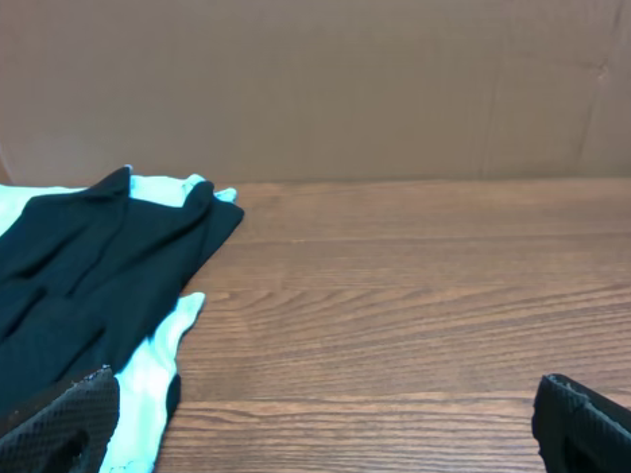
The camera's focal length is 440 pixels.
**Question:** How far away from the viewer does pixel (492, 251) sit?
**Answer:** 0.45 m

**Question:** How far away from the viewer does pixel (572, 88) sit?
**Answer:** 0.57 m

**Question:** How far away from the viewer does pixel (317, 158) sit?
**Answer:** 0.61 m

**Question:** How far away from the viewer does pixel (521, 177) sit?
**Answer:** 0.63 m

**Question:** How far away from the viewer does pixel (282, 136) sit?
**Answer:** 0.60 m

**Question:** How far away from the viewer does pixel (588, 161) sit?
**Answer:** 0.62 m

